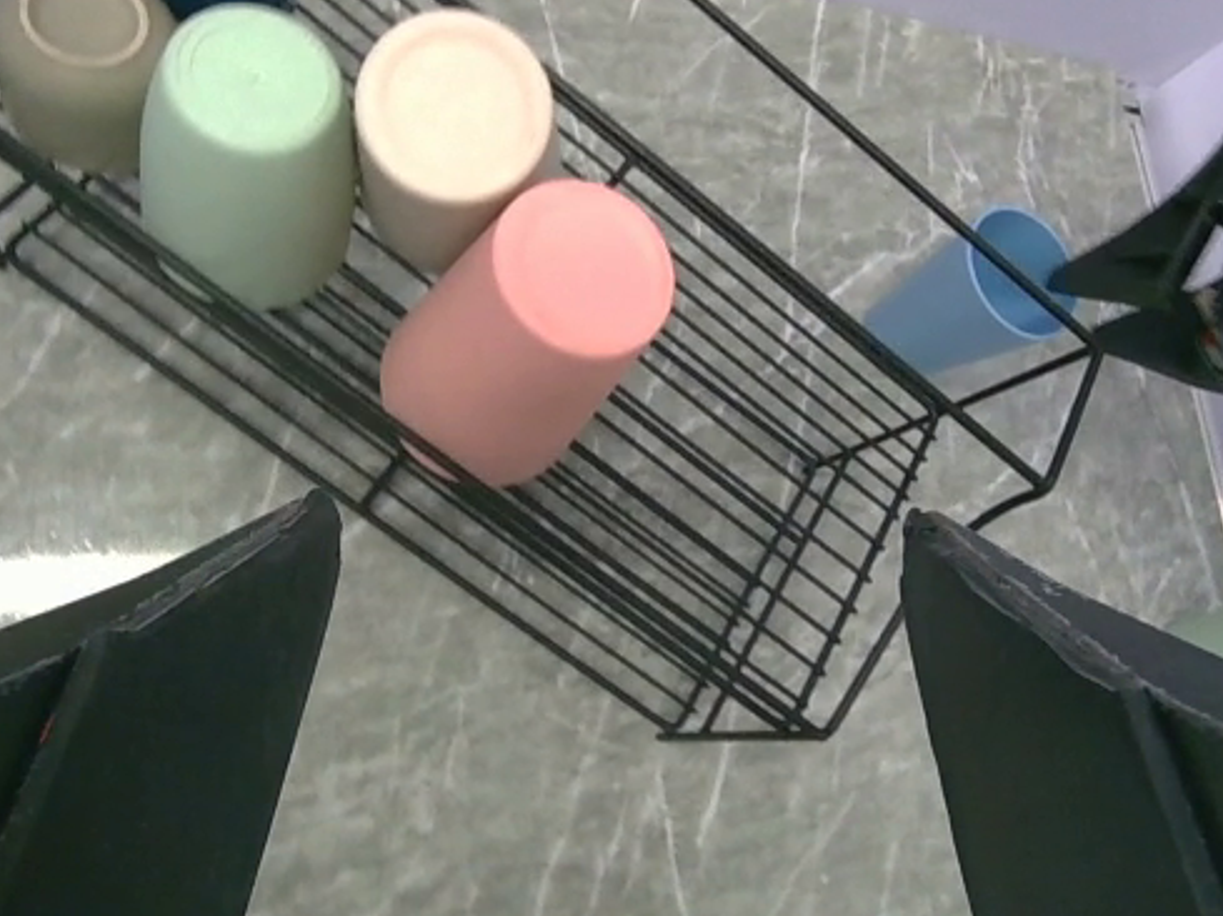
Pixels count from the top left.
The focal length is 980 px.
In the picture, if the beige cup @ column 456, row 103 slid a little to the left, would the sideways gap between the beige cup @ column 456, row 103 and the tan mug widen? no
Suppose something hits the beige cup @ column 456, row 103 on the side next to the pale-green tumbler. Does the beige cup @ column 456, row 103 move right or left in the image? right
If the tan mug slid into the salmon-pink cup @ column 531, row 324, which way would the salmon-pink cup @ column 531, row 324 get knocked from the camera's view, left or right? right
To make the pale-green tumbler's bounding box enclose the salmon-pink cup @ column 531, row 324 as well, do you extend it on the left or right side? right
